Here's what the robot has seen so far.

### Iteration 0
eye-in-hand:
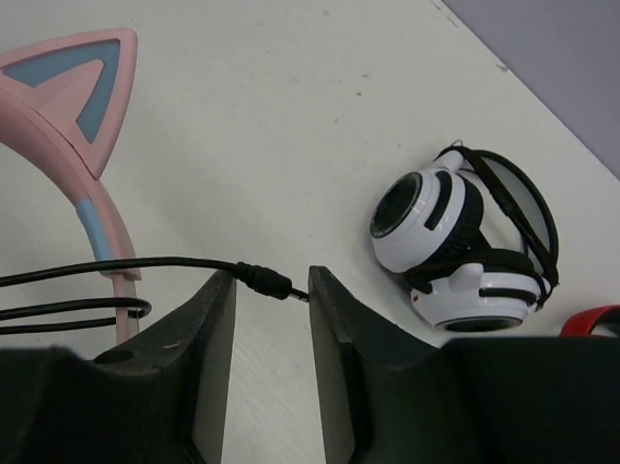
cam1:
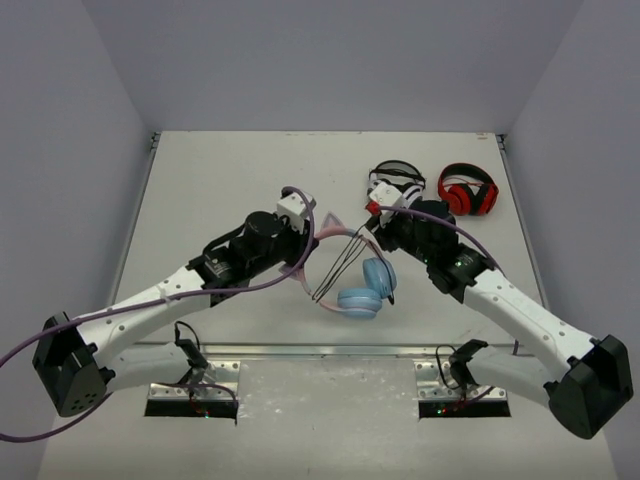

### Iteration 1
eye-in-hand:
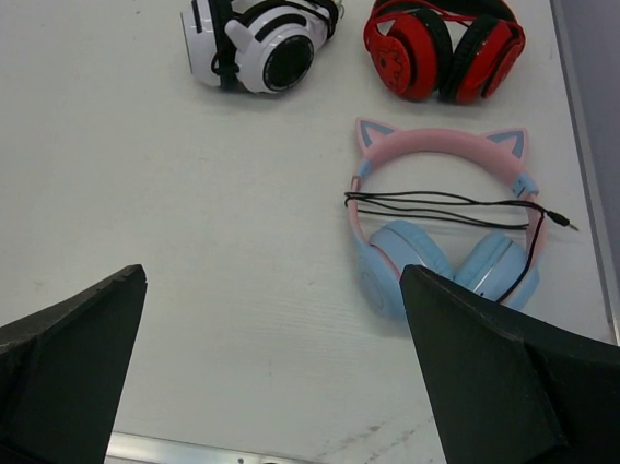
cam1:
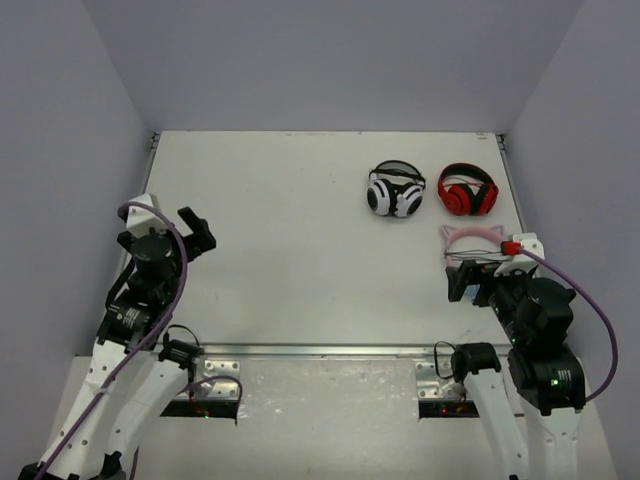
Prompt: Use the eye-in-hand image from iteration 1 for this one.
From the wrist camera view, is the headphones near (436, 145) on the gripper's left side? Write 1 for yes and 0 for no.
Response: 0

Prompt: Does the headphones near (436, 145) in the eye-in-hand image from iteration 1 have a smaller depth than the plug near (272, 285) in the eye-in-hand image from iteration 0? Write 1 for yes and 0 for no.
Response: 0

